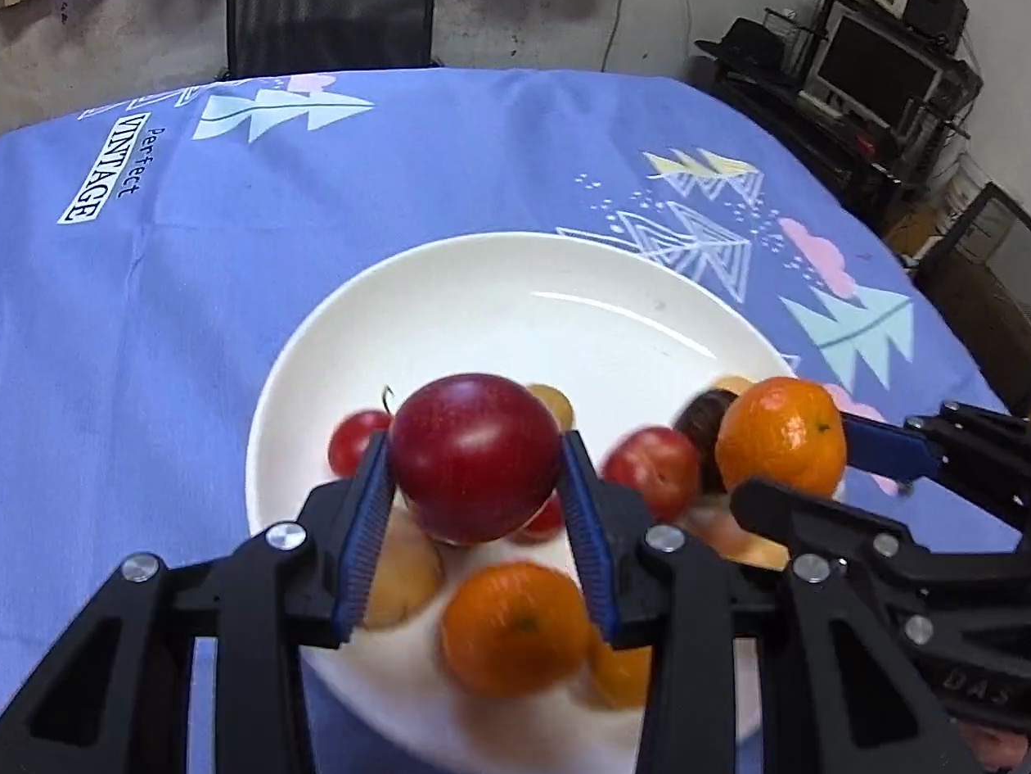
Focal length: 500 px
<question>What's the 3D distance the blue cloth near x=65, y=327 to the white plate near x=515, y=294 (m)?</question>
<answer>0.254</answer>
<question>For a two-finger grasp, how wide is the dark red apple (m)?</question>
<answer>0.037</answer>
